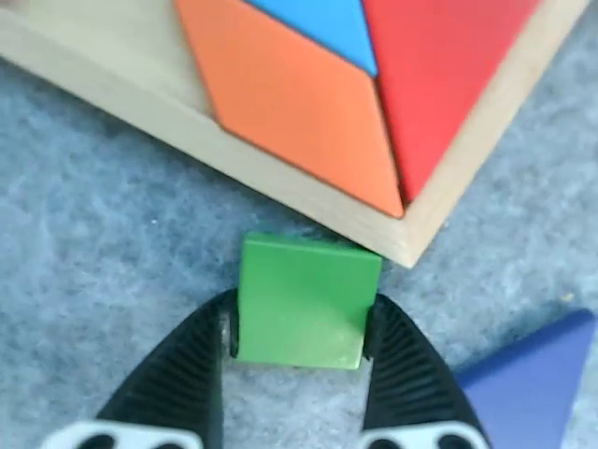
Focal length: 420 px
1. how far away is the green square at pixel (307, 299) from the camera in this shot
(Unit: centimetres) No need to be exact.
Estimated at 11 centimetres.
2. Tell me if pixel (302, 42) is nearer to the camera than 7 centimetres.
No
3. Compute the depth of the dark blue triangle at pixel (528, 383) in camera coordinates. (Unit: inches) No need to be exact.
5 inches or so.
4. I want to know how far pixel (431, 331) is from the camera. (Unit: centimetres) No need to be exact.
The depth is 12 centimetres.
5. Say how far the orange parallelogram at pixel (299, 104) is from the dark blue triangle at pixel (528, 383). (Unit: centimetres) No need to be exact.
Just about 10 centimetres.
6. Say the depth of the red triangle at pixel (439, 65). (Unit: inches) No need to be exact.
4 inches or so.
